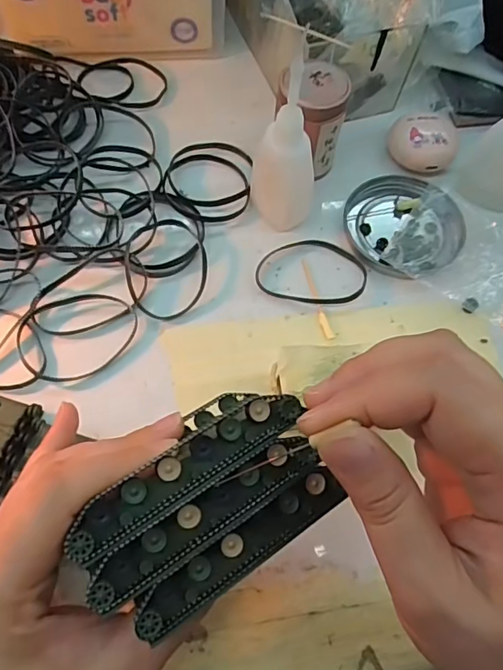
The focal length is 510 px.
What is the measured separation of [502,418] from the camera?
139mm

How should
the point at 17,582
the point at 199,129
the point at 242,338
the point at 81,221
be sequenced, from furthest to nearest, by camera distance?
the point at 199,129 → the point at 81,221 → the point at 242,338 → the point at 17,582

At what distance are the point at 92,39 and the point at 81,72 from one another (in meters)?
0.026

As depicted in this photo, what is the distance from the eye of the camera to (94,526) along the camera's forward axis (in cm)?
16.4

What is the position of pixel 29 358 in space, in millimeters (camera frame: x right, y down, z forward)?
(-129, 13, 297)

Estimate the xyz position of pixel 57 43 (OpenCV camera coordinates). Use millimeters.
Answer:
(-148, -223, 392)

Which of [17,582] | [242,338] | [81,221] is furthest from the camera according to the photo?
[81,221]

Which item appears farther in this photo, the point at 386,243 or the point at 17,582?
the point at 386,243

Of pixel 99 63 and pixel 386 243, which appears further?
pixel 99 63

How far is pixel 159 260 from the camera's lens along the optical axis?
0.329 meters

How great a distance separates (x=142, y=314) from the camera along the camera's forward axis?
1.020 feet

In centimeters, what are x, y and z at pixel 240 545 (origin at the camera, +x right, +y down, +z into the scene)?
(-0.4, 7.3, 17.8)

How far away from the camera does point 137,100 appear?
0.390 m

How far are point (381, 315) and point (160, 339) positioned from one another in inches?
5.42

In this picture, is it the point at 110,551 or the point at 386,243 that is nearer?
the point at 110,551

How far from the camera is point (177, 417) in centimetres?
20.2

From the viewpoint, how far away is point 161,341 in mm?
307

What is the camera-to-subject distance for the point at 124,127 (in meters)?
0.372

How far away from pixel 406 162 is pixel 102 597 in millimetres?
327

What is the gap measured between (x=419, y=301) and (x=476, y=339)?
0.042 m

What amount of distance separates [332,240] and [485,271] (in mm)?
98

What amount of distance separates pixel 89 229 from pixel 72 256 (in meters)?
0.036

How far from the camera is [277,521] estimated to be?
184 mm
